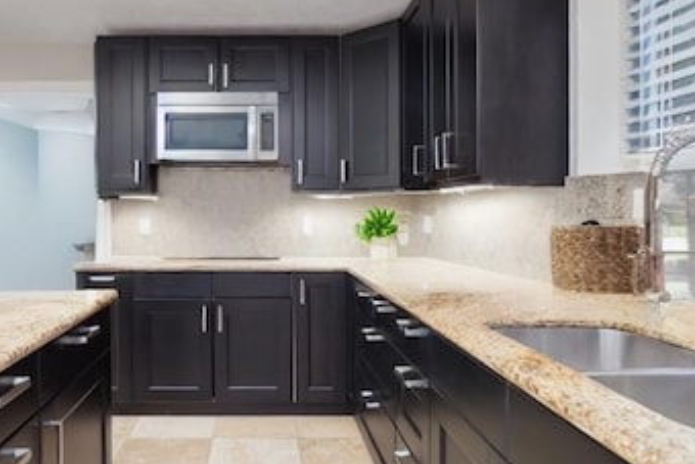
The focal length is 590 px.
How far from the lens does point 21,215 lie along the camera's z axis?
6.09 meters

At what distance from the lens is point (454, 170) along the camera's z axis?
8.39 ft

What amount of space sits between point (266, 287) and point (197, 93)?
49.3 inches

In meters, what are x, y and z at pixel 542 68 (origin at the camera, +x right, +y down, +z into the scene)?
(0.69, -0.60, 2.27)

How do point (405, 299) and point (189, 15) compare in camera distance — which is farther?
point (189, 15)

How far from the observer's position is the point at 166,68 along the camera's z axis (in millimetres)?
3455

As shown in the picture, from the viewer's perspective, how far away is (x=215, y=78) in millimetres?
3496

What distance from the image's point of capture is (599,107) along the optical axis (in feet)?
7.30

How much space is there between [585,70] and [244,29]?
2053 mm

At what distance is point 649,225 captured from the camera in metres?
1.38

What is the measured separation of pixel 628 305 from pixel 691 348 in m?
0.52

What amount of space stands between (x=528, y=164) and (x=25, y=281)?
19.3 ft

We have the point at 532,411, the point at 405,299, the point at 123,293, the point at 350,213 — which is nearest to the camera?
the point at 532,411

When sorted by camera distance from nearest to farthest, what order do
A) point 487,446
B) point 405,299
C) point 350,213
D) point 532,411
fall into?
1. point 532,411
2. point 487,446
3. point 405,299
4. point 350,213

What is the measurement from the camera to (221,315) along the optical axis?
3293 mm

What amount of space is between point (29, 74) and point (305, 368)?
2.66 metres

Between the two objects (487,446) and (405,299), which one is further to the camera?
(405,299)

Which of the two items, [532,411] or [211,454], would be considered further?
[211,454]

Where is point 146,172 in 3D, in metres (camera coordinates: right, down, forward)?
(-1.26, -0.37, 3.50)

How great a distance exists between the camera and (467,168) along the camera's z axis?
240 cm

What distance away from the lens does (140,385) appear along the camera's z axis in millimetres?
3231

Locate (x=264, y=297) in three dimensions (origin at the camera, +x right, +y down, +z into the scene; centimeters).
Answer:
(-49, 37, 334)

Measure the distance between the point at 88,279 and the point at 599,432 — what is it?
297cm
